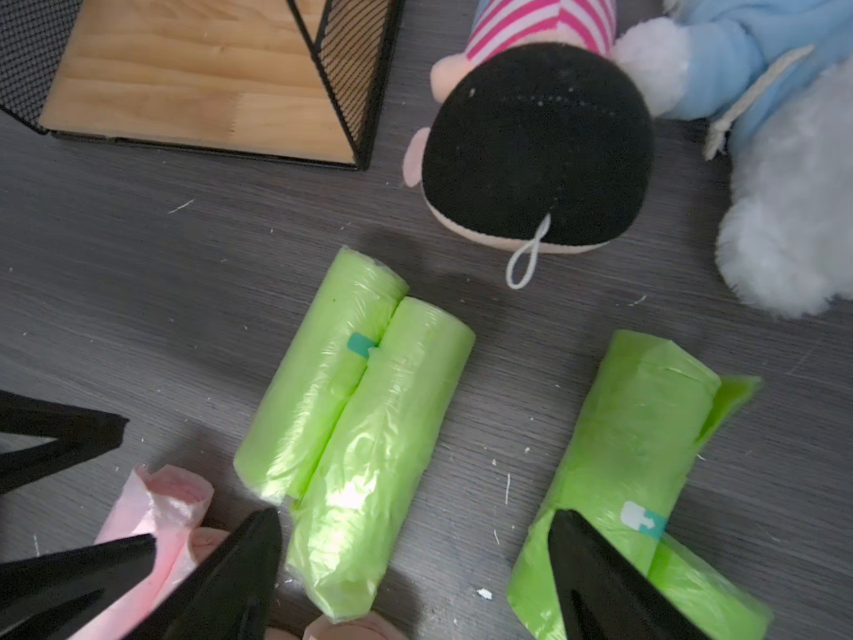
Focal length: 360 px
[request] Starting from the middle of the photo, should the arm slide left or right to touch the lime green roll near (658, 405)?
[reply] Right
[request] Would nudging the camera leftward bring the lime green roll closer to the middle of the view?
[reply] No
